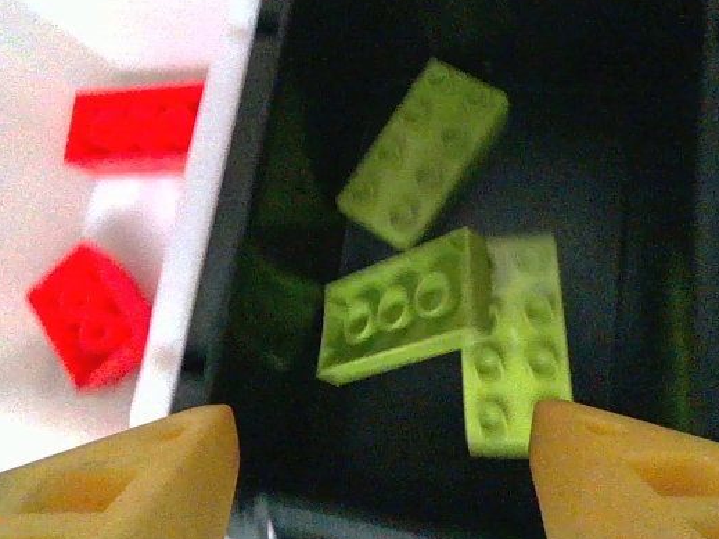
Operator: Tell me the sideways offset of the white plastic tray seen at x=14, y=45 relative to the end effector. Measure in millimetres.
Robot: 134 millimetres left.
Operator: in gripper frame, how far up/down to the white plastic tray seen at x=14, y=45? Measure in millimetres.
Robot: 48 millimetres up.
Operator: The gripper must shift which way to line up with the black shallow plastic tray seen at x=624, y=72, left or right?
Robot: Right.
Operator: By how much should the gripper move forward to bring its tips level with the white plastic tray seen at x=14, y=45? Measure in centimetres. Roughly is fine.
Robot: 14 centimetres.
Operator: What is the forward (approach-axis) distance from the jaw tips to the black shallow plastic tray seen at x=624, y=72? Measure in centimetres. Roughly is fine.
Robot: 11 centimetres.
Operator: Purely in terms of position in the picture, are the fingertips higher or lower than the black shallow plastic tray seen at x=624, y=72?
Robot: Lower.
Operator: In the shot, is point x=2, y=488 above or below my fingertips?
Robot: Below.
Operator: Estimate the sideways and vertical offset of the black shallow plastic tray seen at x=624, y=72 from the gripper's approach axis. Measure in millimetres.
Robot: 82 millimetres right, 41 millimetres up.
